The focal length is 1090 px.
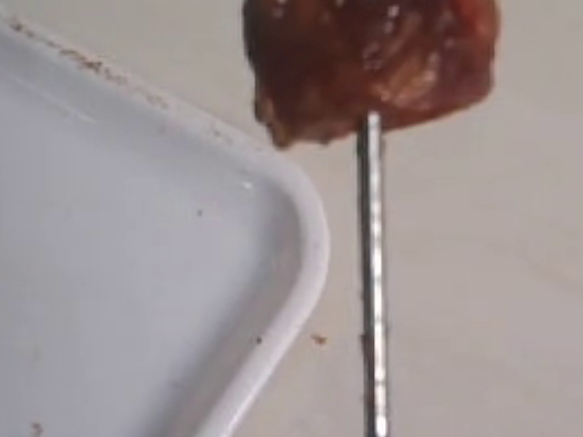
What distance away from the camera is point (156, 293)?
0.888ft

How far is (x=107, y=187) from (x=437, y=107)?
19.1 centimetres

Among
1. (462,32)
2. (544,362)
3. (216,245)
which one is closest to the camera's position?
(462,32)

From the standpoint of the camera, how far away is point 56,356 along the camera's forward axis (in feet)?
0.878

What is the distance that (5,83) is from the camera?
0.999ft

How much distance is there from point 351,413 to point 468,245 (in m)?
0.050

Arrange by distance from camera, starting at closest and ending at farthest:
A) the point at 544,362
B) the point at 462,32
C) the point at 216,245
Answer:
the point at 462,32 < the point at 544,362 < the point at 216,245

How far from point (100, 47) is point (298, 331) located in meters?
0.104

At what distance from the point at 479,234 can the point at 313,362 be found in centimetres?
5.2

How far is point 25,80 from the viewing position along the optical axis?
30.4cm

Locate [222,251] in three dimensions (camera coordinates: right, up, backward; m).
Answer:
(-0.017, -0.008, -0.273)

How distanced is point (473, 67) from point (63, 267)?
0.189 m

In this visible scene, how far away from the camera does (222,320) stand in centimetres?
26.5

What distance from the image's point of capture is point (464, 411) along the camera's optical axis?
9.73 inches

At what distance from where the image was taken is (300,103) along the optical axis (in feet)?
0.348

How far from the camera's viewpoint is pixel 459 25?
0.105 metres

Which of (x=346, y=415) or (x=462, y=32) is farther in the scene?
(x=346, y=415)

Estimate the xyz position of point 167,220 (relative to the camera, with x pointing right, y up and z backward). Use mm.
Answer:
(-31, -1, -279)

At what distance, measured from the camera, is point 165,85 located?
0.299 m

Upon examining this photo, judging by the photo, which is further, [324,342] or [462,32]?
[324,342]

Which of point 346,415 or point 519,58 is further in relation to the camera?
point 519,58

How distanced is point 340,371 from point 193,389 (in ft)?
0.114

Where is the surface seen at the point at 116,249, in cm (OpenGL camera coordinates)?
(-4.4, -0.8, -27.8)
